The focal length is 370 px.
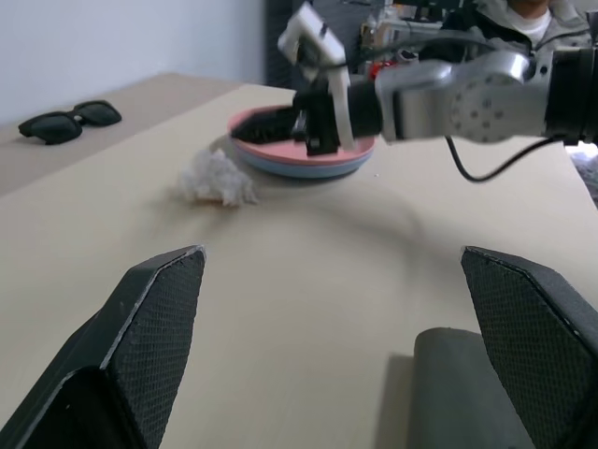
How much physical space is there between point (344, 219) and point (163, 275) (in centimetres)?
30.3

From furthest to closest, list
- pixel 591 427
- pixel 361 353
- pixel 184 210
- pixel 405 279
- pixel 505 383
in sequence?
pixel 184 210
pixel 405 279
pixel 361 353
pixel 505 383
pixel 591 427

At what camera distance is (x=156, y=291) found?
0.073 m

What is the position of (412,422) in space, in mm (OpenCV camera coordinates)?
(59, 100, 187)

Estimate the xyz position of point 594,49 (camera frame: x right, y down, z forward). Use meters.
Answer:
(0.203, -0.121, 0.249)

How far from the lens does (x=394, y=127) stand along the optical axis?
315 mm

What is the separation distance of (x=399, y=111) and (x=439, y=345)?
0.615 ft

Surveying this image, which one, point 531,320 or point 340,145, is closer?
point 531,320

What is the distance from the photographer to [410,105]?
0.299 m

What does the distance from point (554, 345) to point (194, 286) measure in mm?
79

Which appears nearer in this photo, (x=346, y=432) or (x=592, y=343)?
(x=592, y=343)

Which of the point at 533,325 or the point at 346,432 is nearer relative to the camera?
the point at 533,325

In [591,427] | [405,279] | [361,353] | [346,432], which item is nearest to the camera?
[591,427]

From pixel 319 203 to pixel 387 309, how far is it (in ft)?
0.504

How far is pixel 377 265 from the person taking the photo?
0.315 m

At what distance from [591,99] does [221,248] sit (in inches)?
11.77

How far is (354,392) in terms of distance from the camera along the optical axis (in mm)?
217

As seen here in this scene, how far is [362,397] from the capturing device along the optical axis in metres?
0.215

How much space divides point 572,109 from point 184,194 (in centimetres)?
33.4

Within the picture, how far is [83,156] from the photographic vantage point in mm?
468

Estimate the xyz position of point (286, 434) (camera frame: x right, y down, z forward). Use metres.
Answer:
(-0.006, 0.110, 0.194)

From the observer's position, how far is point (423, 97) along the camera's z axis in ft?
0.960

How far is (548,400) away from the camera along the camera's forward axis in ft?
0.220
